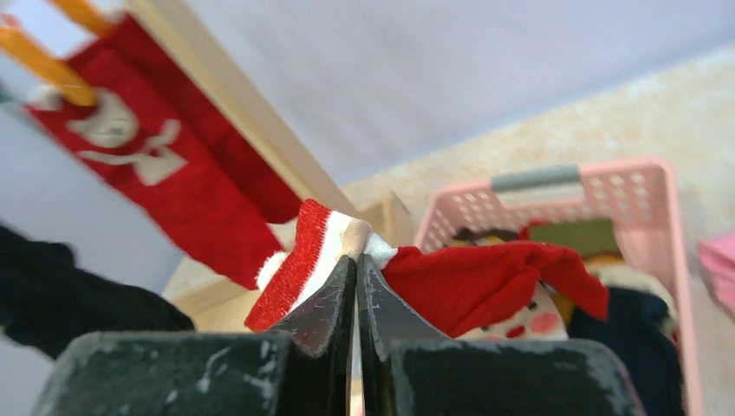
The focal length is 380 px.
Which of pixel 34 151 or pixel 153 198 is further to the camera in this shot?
pixel 34 151

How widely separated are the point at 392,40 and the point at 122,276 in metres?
0.771

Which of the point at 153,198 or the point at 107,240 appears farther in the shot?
the point at 107,240

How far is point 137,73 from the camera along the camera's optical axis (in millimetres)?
283

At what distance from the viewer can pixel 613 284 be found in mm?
279

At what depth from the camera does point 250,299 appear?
624 millimetres

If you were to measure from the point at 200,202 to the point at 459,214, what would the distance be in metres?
0.267

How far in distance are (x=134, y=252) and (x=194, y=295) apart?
12.80 inches

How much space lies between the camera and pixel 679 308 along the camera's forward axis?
0.727 feet

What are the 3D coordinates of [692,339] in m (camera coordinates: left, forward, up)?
(-0.182, 0.208, -0.072)

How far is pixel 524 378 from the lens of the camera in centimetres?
3.1

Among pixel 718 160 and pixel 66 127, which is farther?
pixel 718 160

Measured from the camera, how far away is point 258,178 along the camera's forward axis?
352mm

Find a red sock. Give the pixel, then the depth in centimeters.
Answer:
(486, 281), 18.6 centimeters

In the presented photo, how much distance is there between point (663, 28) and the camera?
435mm

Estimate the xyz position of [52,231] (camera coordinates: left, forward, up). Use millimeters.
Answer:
(639, 750, -43)

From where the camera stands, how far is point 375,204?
519mm

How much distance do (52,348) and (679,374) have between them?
0.434m
